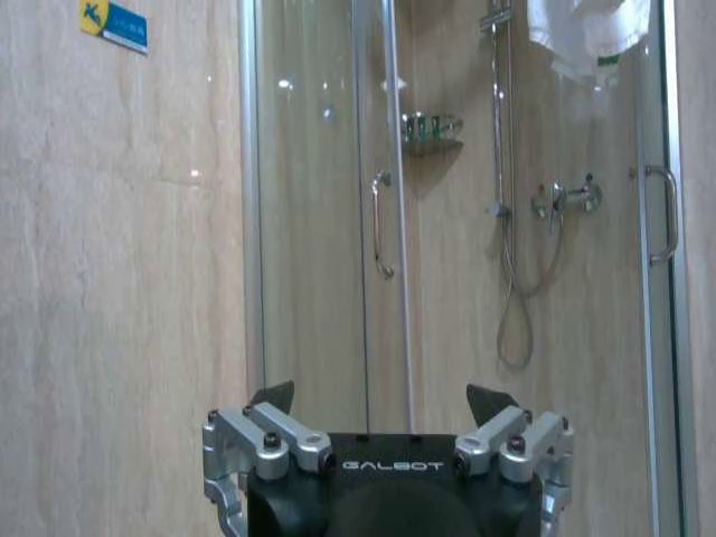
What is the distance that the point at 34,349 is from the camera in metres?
0.64

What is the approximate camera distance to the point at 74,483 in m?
0.67

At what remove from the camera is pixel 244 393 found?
3.041 ft

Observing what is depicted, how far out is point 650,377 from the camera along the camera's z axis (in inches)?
29.02

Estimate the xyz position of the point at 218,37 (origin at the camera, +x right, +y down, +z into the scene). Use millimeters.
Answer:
(-366, -443, 916)

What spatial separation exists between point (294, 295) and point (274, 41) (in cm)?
53.6

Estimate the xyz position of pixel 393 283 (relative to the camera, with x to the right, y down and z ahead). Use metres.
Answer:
(0.056, 0.016, 0.708)

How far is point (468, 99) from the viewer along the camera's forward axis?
1.44 metres

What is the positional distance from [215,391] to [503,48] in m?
1.27

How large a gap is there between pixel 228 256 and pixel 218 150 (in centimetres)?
19.9

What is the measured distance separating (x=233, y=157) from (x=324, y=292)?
1.237ft

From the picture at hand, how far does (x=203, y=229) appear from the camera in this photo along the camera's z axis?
0.87m

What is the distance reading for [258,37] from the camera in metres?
0.97

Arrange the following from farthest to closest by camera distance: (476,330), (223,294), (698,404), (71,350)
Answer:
(476,330) → (698,404) → (223,294) → (71,350)

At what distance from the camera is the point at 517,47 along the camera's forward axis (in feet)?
4.30

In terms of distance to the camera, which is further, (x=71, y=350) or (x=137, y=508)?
(x=137, y=508)

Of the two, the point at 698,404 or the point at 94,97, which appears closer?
the point at 94,97

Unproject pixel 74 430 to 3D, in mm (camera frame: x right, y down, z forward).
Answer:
(-538, 220, 675)

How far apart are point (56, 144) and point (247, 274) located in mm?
418

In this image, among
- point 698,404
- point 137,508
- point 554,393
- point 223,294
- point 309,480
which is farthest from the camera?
point 554,393

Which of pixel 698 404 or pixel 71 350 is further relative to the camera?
pixel 698 404

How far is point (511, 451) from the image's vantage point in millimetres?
135

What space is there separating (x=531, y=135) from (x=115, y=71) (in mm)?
1231
